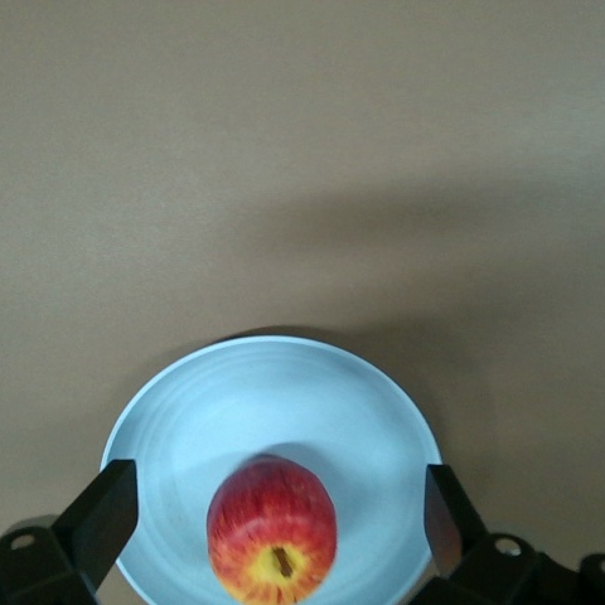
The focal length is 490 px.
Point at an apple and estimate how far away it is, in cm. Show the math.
Pixel: (271, 513)
Endpoints: (207, 530), (335, 530)
Size in the image = 335 - 207 = 128 px
Actual size: about 6.6 cm
Distance = focal length * actual size / size in the image = 490 * 6.6 / 128 = 25.3 cm
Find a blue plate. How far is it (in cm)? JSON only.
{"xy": [301, 400], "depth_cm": 28.9}
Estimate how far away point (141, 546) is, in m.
0.295
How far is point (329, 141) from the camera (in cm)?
27.0
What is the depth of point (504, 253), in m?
0.283
